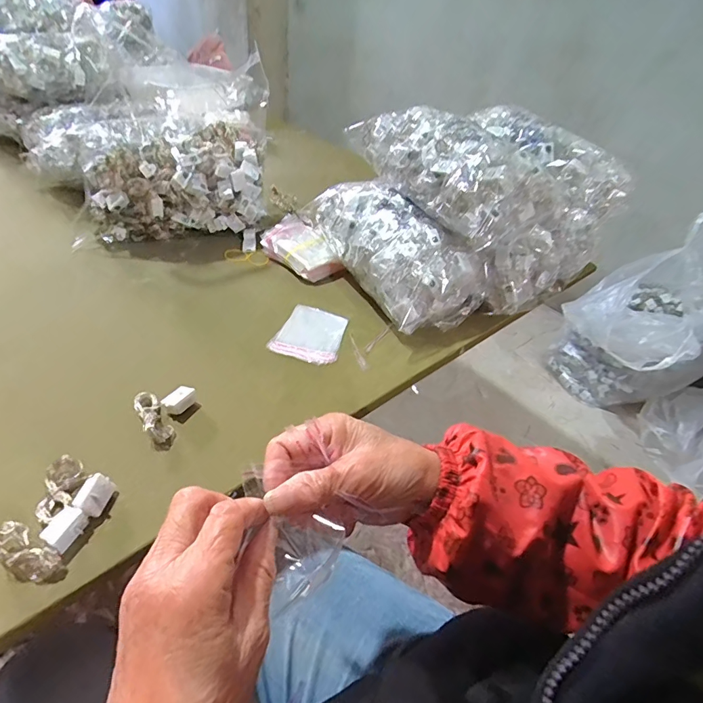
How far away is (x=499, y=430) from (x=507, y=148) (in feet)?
2.789

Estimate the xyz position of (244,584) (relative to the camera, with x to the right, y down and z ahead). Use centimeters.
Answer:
(-5.1, 11.2, 20.6)

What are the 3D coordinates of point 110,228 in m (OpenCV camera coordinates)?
(-0.341, -0.174, 0.606)

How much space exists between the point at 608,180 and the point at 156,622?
69.8 centimetres

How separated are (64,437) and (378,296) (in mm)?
360

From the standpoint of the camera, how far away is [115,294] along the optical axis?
1.714 feet

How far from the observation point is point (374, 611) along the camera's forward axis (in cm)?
37.8

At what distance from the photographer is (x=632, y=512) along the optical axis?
278mm

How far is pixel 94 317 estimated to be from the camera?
1.591 ft

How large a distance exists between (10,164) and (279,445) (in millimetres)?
897

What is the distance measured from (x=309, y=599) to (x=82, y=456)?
0.229 metres

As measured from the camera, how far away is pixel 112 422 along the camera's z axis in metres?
0.381

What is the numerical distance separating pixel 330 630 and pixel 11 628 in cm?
22.8

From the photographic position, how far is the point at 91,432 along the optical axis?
37.2cm

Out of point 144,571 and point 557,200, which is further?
point 557,200

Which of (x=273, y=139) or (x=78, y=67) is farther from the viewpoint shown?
(x=273, y=139)

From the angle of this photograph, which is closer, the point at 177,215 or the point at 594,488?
the point at 594,488

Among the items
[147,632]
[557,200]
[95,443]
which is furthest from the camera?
[557,200]

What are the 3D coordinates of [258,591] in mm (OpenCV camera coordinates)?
(-45, 116, 207)

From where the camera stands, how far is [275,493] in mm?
238

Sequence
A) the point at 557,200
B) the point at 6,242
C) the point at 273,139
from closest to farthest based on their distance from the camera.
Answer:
the point at 557,200 → the point at 6,242 → the point at 273,139

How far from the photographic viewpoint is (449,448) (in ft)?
0.974

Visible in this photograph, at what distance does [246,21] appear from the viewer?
7.218ft
